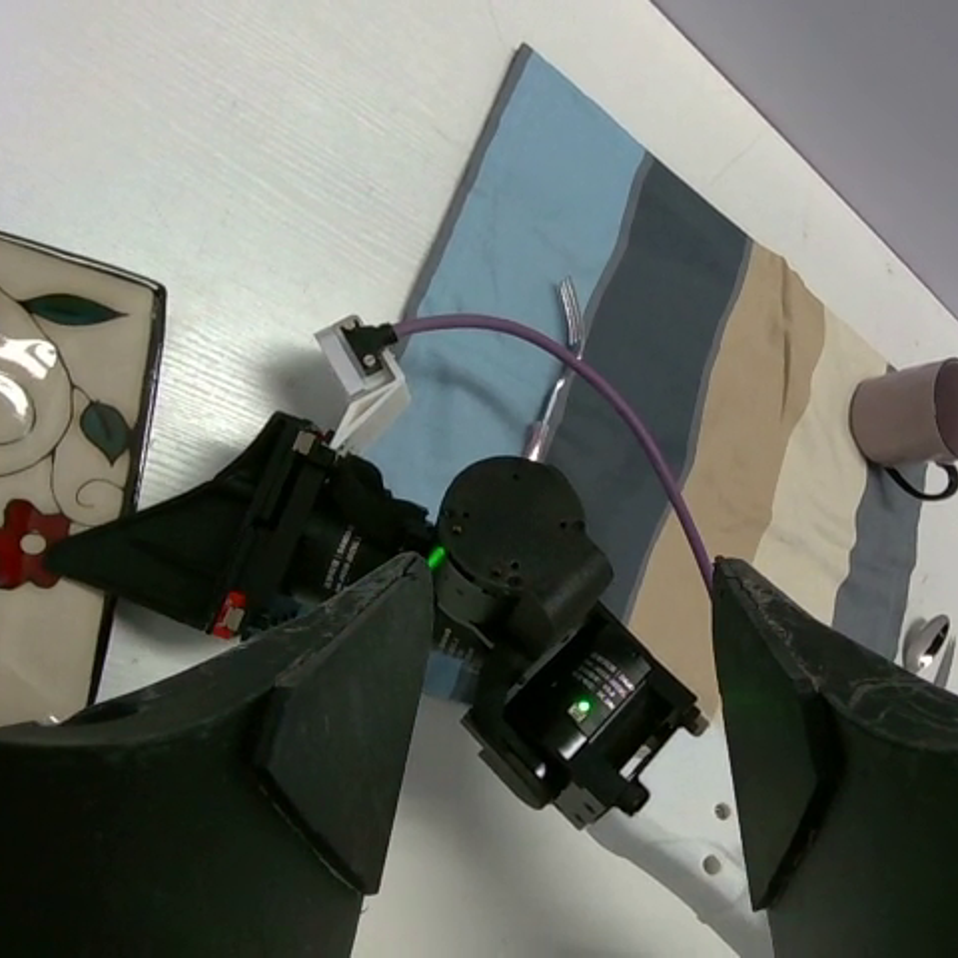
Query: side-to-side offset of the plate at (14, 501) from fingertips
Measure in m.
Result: Left: 0.248m
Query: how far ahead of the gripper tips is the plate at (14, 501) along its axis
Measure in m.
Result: 0.123m
